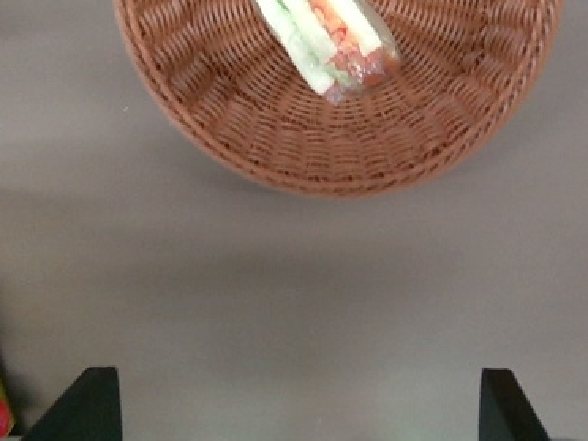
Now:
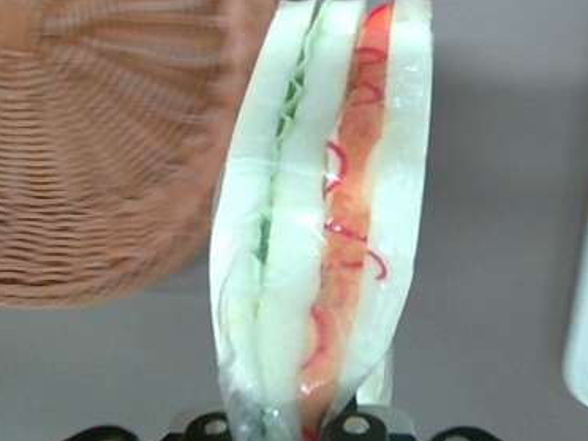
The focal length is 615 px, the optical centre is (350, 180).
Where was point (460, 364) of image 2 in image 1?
out of view
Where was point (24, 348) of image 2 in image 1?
[325, 242]
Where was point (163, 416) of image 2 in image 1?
[434, 276]
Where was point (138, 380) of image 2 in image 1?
[415, 251]
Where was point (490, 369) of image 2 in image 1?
out of view
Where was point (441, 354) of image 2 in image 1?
out of view
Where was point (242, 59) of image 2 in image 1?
out of view
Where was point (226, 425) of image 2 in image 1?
on the gripper
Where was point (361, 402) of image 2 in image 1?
on the gripper
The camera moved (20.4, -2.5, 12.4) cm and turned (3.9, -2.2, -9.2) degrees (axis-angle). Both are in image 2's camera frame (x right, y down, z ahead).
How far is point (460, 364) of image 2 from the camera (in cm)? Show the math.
Same point in image 1: out of view, so can't triangulate
Depth by eye ≈ 38.0 cm
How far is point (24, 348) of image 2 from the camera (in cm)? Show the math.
Same point in image 1: (325, 242)
Lens distortion: small
Corrected for the turn = (325, 242) rotated by (-3.9, 2.2, 9.2) degrees = (335, 281)
Shift in x = 335 - 24 = 311 px
Pixels from centre = 335 - 350 = -15 px
Depth = (focal length · move right - pixels from centre · move ahead) / shift = (615 · 20.4 - (-15) · 12.4) / 311 = (12546 - (-186)) / 311 = 12732 / 311 = 40.9 cm
